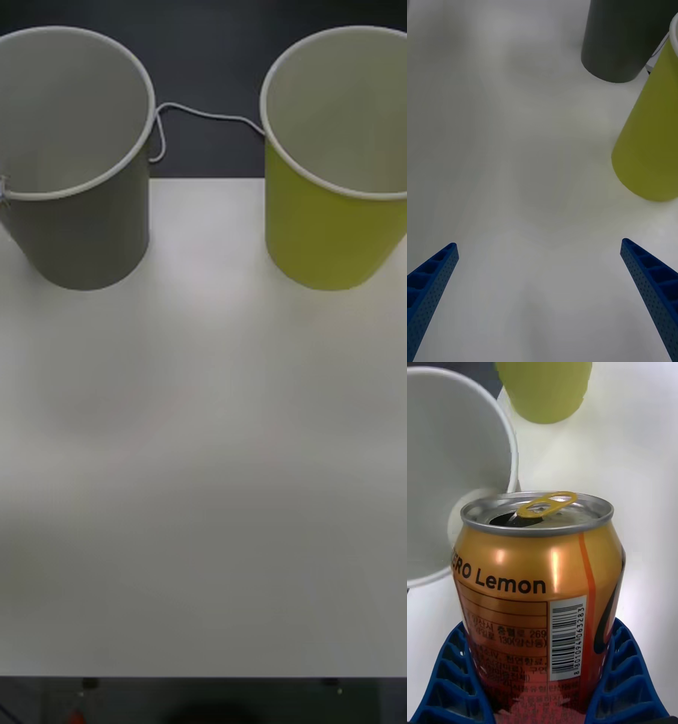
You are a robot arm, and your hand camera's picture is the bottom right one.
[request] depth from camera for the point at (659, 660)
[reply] 376 mm
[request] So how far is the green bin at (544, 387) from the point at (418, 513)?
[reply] 278 mm
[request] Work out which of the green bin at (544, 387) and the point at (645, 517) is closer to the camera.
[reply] The green bin at (544, 387)
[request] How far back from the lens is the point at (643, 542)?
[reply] 406 mm
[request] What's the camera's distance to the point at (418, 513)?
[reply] 337 mm
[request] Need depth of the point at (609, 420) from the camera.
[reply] 445 mm
